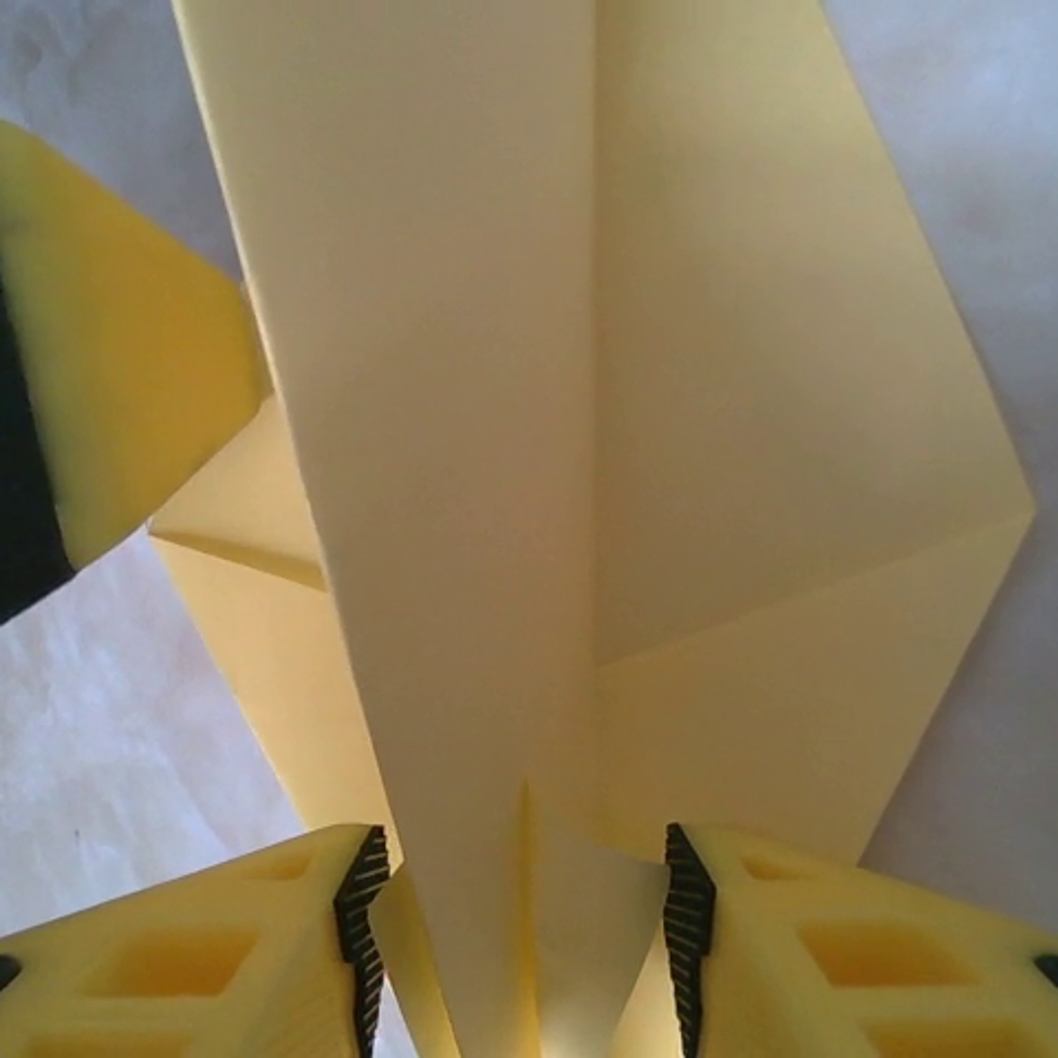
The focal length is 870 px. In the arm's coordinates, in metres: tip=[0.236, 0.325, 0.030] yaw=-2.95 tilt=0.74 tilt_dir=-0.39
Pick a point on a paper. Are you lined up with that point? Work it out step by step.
Paper: at (642, 413)
Going straight down, the gripper lands at: (528, 866)
Offset right in the picture ~ 0.004 m
Offset up in the picture ~ 0.049 m
Picture right, in the arm's axes = (cos(yaw), sin(yaw)) = (cos(-2.95), sin(-2.95)) = (-0.982, -0.190)
Picture up, in the arm's axes = (-sin(yaw), cos(yaw)) = (0.190, -0.982)
Move = offset right * picture right + offset up * picture up = 0.004 * (-0.982, -0.190) + 0.049 * (0.190, -0.982) = (0.005, -0.049) m
Goal = tip + move = (0.236, 0.325) + (0.005, -0.049) = (0.241, 0.276) m
Distance to move = sqrt(0.005**2 + (-0.049)**2) = 0.049 m
Lined up (within 0.02 m)? 0.049 >= 0.02, so no
